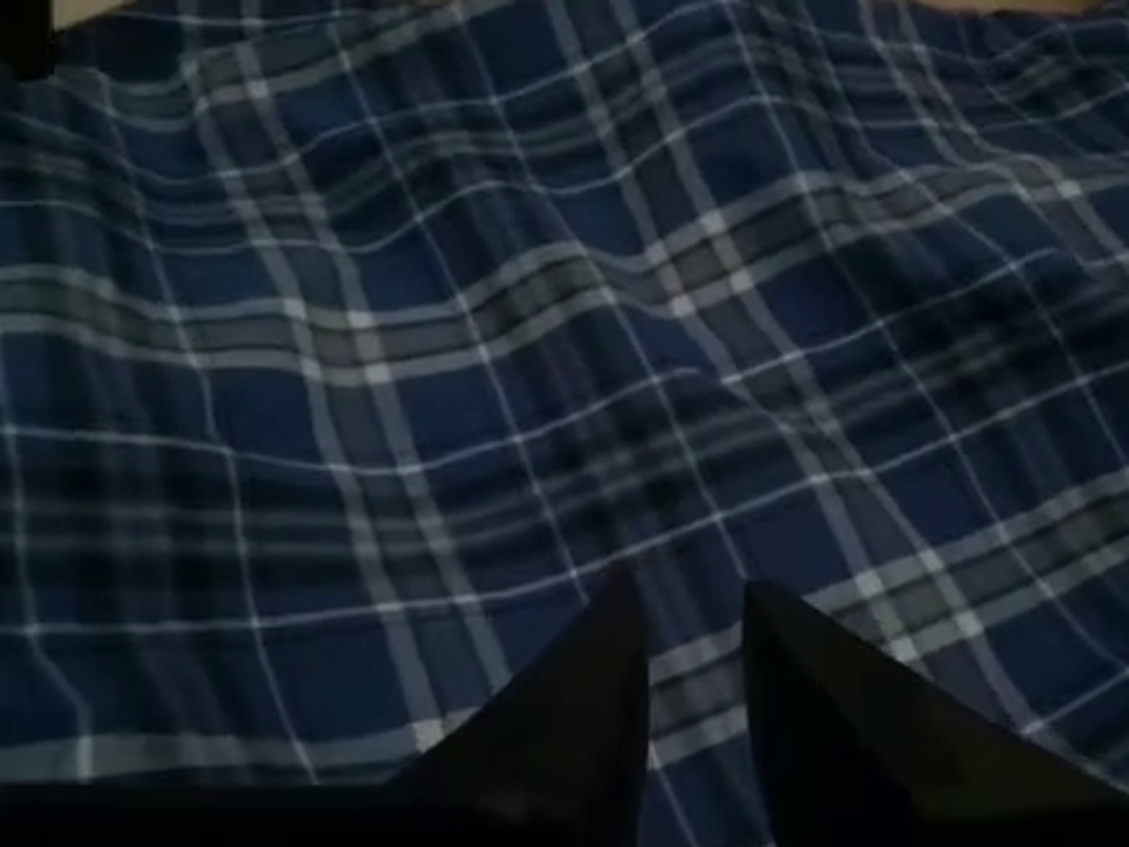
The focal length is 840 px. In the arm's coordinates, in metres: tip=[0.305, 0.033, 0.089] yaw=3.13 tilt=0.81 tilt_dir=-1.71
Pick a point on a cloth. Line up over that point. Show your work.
Cloth: at (688, 657)
Spot straight below the gripper: (612, 720)
Error right in the image ≈ 0.018 m
Error up in the image ≈ 0.014 m
Image right, in the arm's axes = (cos(yaw), sin(yaw)) = (cos(3.13), sin(3.13)) = (-1.000, 0.012)
Image up, in the arm's axes = (-sin(yaw), cos(yaw)) = (-0.012, -1.000)
Move = error right × image right + error up × image up = 0.018 × (-1.000, 0.012) + 0.014 × (-0.012, -1.000) = (-0.018, -0.014) m
Goal = tip + move = (0.305, 0.033) + (-0.018, -0.014) = (0.287, 0.019) m
Distance to move = √((-0.018)² + (-0.014)²) = 0.023 m
Already lined up (within 0.02 m)? 0.023 ≥ 0.02, so no
